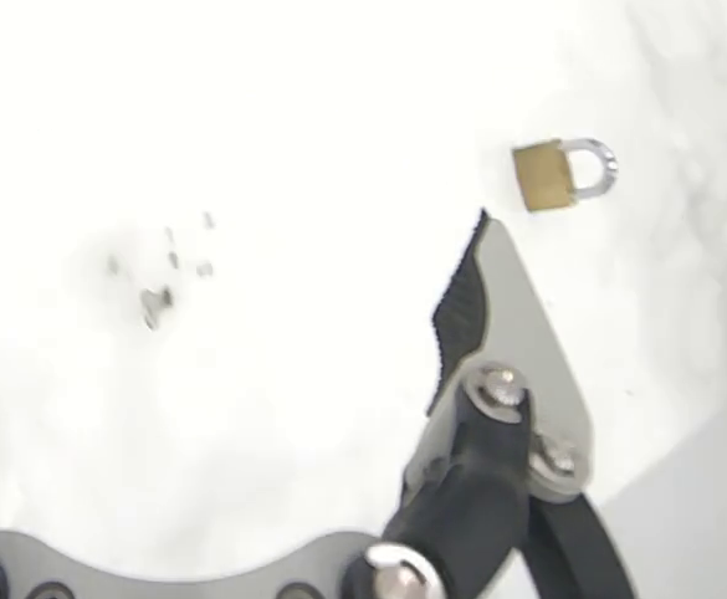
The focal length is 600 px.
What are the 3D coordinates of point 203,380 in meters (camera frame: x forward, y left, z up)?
(0.305, 0.080, -0.043)

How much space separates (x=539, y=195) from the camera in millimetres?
423

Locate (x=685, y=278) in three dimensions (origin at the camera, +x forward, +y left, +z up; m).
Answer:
(0.530, -0.242, 0.019)

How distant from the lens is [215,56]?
30.5 centimetres

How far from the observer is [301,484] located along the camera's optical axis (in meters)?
0.340

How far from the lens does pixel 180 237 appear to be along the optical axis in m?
0.296

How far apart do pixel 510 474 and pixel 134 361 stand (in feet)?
0.768

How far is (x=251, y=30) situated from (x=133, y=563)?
0.286 m

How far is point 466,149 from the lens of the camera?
0.409 meters

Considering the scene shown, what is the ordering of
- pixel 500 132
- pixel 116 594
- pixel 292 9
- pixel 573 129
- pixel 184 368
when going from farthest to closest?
1. pixel 573 129
2. pixel 500 132
3. pixel 292 9
4. pixel 184 368
5. pixel 116 594

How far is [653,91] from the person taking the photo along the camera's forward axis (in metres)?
0.517

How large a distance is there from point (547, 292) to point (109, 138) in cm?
30.8

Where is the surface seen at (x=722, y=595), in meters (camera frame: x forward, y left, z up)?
(1.261, -0.607, -0.503)

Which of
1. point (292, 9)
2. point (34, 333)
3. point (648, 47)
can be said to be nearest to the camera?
point (34, 333)

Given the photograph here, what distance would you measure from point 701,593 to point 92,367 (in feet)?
4.126

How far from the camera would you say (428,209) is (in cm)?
39.1

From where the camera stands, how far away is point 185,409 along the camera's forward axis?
0.985 ft

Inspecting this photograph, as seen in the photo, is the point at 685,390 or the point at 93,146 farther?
the point at 685,390

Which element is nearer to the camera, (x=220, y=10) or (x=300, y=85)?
(x=220, y=10)

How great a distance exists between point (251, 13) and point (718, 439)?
122.4 cm

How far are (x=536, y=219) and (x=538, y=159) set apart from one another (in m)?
0.045

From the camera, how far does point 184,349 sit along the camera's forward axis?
0.298 m

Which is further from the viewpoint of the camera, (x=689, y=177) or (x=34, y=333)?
(x=689, y=177)
